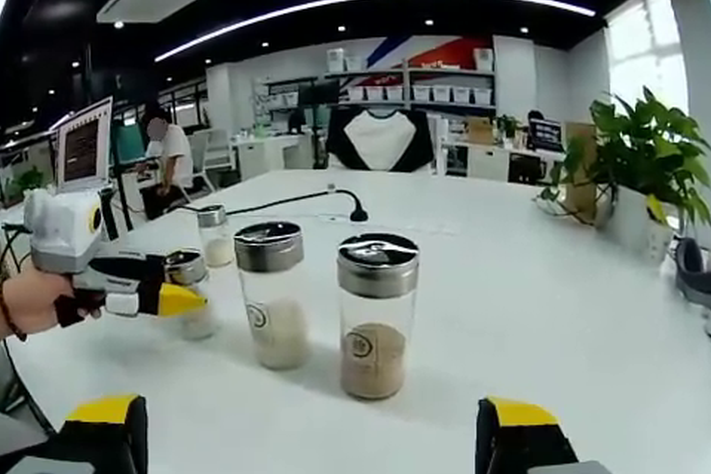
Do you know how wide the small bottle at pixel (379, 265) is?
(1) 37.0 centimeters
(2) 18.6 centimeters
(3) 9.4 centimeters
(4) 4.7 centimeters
(4)
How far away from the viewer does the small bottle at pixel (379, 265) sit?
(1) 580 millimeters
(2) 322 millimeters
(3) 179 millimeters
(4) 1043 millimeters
(3)
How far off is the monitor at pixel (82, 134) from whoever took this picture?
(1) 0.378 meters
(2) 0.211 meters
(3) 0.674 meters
(3)
